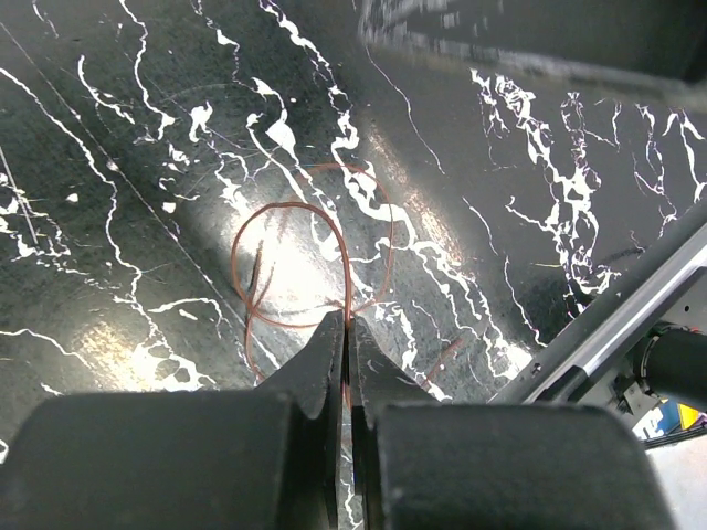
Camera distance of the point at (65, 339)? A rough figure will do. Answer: 24 cm
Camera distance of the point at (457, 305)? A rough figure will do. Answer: 32 cm
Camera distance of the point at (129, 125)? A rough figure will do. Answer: 24 cm
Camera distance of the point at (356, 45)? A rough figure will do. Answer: 27 cm
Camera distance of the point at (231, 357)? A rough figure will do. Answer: 27 cm
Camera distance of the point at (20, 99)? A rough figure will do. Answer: 22 cm
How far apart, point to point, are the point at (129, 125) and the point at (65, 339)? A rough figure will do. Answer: 13 cm
